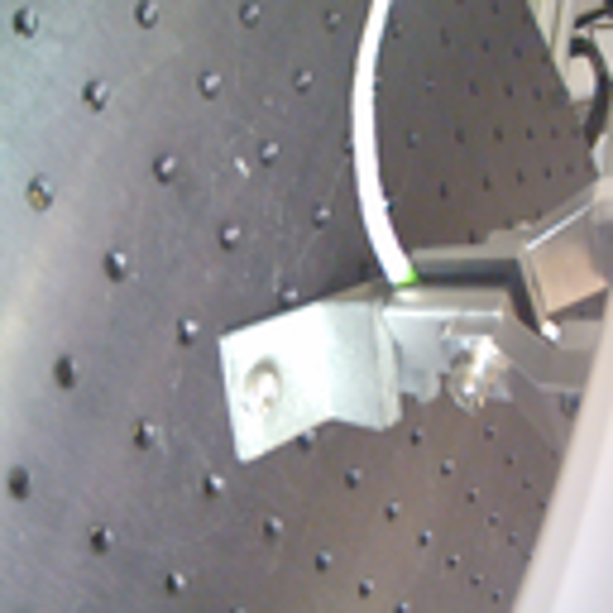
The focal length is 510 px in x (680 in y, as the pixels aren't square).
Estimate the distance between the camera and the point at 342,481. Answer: The point at 342,481 sits about 173 mm away.
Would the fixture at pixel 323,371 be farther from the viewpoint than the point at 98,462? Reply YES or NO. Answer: YES
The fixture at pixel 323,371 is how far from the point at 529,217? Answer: My estimate is 153 mm.
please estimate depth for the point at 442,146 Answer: 208 mm, roughly.
